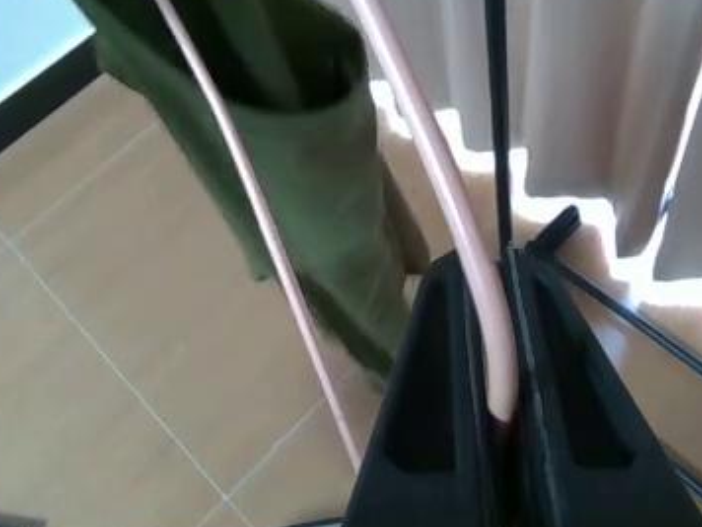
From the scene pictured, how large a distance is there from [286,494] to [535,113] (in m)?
0.721

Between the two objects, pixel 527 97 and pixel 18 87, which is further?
pixel 18 87

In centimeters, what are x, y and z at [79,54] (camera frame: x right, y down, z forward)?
(-63.2, -49.2, 164.3)

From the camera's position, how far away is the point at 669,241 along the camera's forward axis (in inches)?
37.98

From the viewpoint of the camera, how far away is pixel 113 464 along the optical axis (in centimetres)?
116.8

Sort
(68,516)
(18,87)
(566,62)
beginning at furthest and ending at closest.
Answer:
(18,87), (68,516), (566,62)

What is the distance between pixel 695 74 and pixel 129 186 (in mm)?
1149

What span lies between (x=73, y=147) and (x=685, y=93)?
4.323 ft

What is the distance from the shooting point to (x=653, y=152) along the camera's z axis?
851mm

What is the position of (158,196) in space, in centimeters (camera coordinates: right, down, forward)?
(-39.6, -13.9, 142.7)

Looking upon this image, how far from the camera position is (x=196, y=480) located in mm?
1105

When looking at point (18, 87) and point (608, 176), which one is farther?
point (18, 87)

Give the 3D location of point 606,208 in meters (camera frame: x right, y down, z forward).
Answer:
(0.415, -0.090, 1.005)

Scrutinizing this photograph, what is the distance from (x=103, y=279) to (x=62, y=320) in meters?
0.111

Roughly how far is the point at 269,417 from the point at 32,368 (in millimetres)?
513

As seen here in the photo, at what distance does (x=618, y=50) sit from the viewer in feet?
2.406

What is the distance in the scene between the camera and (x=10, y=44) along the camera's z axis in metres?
1.571

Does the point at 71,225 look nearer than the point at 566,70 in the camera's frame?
No

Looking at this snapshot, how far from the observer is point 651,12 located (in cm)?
67.0

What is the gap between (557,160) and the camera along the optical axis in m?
1.008

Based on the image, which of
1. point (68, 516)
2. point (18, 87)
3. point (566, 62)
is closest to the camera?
point (566, 62)

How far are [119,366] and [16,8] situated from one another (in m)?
0.851

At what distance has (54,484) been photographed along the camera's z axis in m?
1.185
